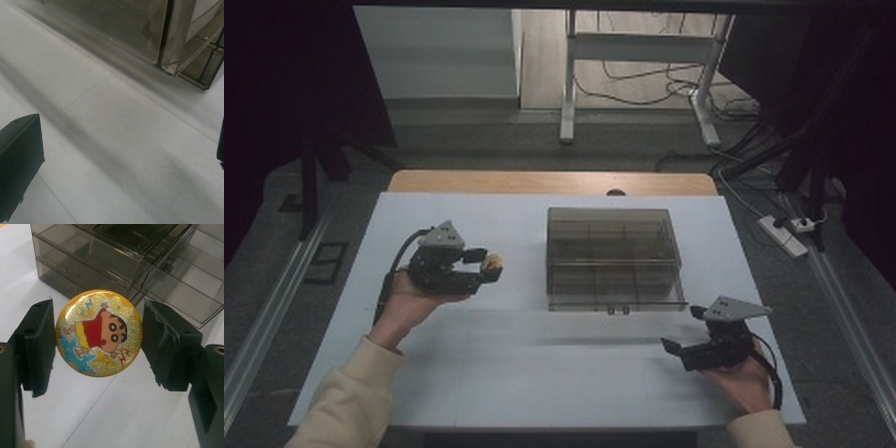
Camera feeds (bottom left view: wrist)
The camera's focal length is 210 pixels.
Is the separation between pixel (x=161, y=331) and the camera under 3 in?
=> No
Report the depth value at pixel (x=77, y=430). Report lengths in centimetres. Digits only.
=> 18.8
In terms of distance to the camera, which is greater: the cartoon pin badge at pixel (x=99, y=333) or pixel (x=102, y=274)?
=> pixel (x=102, y=274)
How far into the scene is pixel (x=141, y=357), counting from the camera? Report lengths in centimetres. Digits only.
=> 24.4
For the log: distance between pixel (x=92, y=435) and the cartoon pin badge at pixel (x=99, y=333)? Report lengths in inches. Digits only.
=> 5.2
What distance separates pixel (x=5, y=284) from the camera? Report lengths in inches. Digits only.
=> 10.4
